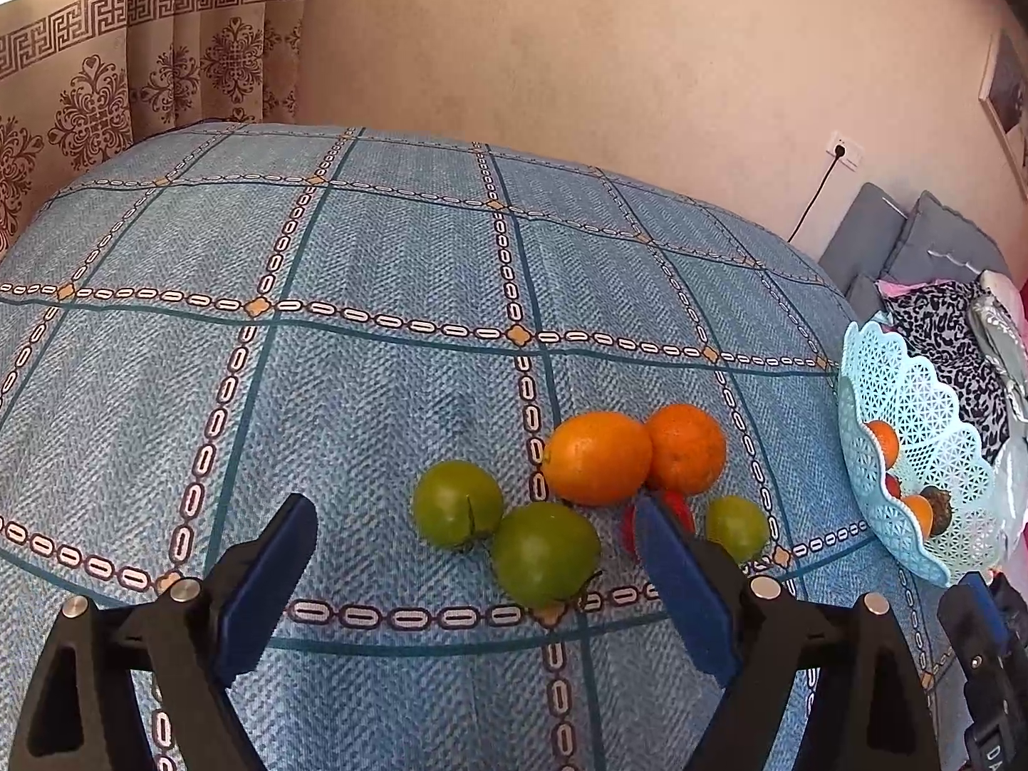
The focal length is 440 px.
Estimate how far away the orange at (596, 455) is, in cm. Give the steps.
Physical size ≈ 3.5 cm
Edge pixels: (596, 411), (596, 505)
Size in the image = 505 - 411 = 94 px
Depth = focal length * physical size / size in the image = 440 * 3.5 / 94 = 16.4 cm
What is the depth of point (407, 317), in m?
0.21
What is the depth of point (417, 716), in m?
0.11
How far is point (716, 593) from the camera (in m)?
0.07
